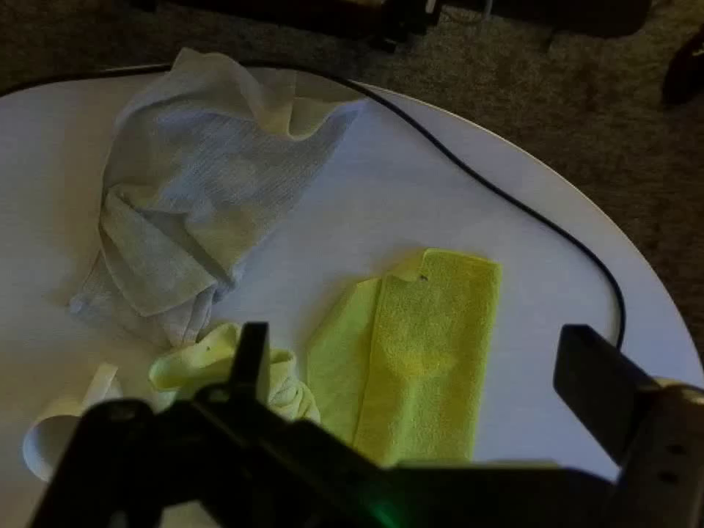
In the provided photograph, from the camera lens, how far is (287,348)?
2.000 ft

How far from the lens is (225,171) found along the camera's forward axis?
540 millimetres

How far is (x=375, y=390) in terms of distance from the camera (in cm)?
63.5

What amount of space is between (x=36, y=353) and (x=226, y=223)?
10.12 inches

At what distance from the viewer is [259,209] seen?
556mm

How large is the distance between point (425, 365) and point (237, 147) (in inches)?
12.75

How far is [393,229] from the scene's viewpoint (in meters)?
0.588

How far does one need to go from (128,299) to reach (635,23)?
4.290 feet

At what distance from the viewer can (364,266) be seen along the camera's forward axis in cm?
59.5

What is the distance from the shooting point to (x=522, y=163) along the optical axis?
1.938 feet

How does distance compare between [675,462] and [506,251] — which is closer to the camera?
[675,462]

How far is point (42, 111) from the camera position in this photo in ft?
1.635

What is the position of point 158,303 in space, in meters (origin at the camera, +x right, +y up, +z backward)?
(-0.209, -0.043, -0.567)

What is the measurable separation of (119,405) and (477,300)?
0.551 m

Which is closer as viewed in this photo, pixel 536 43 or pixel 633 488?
pixel 633 488

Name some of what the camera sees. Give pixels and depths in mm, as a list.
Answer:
- folded yellow cloth (436, 381): 646 mm
- grey cloth (215, 169): 539 mm

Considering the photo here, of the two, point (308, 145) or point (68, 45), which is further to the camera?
point (68, 45)

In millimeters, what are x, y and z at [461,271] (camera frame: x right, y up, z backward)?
(121, -9, -611)
